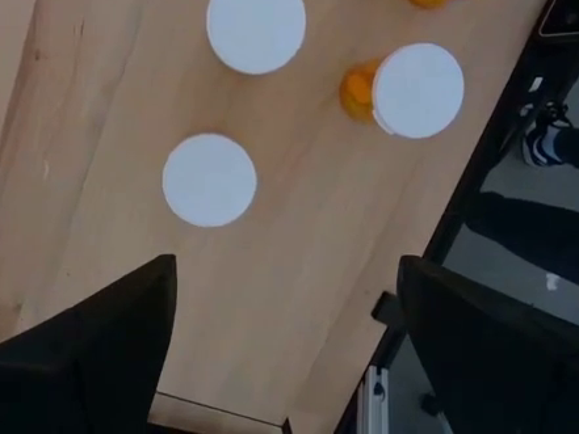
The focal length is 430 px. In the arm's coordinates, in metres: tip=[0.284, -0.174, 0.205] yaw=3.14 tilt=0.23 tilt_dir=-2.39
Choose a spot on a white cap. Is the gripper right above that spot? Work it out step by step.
White cap: pixel (256, 5)
Going straight down, the gripper lands at: (241, 201)
Gap right in the picture: about 0.007 m
Gap up in the picture: about 0.089 m
Picture right, in the arm's axes = (cos(yaw), sin(yaw)) = (cos(3.14), sin(3.14)) = (-1.000, 0.002)
Picture up, in the arm's axes = (-sin(yaw), cos(yaw)) = (-0.002, -1.000)
Move = gap right * picture right + gap up * picture up = 0.007 * (-1.000, 0.002) + 0.089 * (-0.002, -1.000) = (-0.007, -0.089) m
Target = tip + move = (0.284, -0.174) + (-0.007, -0.089) = (0.277, -0.263) m
Distance to move = sqrt((-0.007)^2 + (-0.089)^2) = 0.089 m
Lined up (within 0.02 m)? 0.089 >= 0.02, so no
